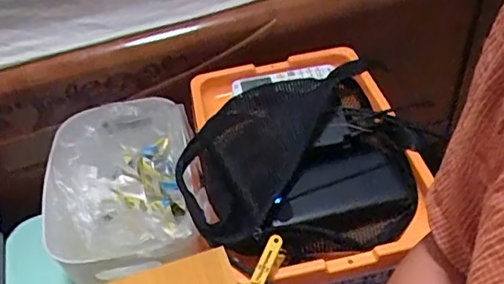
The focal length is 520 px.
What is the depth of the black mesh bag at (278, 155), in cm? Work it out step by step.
Edge pixels: (176, 173), (413, 174)
Actual size: about 27.1 cm
Apparent size = sqrt((413 - 176)^2 + (174 - 173)^2) = 237 px
Distance = focal length * actual size / apparent size = 520 * 27.1 / 237 = 59.5 cm
